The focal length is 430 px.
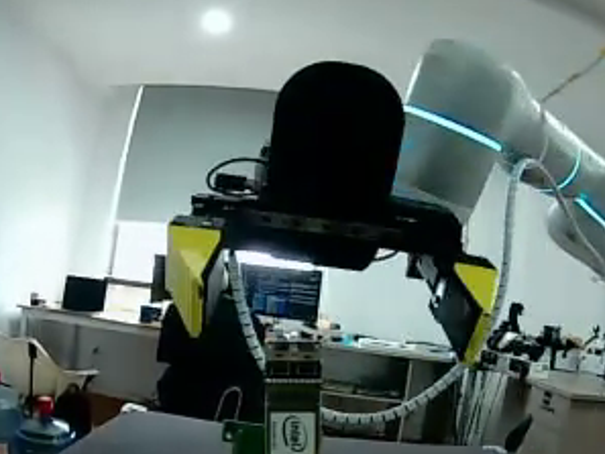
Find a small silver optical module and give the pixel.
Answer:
(292, 436)

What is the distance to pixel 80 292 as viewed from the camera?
253.2cm

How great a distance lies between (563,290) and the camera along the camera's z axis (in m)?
2.884

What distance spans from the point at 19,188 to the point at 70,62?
1.061 meters

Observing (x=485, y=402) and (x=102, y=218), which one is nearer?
(x=485, y=402)

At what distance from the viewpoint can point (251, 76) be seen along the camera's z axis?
3.115 meters

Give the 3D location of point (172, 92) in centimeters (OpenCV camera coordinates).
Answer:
(-106.3, -117.2, 338.4)

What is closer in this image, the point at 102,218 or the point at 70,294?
the point at 70,294

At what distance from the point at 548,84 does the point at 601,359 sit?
1.925 meters

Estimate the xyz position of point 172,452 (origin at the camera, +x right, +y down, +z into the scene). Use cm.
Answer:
(-18.0, 30.1, 50.4)

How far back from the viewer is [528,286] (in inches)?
114.88

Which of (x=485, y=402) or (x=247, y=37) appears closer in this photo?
(x=485, y=402)

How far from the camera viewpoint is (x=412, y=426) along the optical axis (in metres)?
2.743

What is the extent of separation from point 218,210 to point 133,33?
284.3 centimetres

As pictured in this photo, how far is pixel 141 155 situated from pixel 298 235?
11.146ft

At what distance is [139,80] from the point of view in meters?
3.266

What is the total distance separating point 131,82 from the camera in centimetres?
328.0

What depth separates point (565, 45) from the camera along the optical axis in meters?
1.887
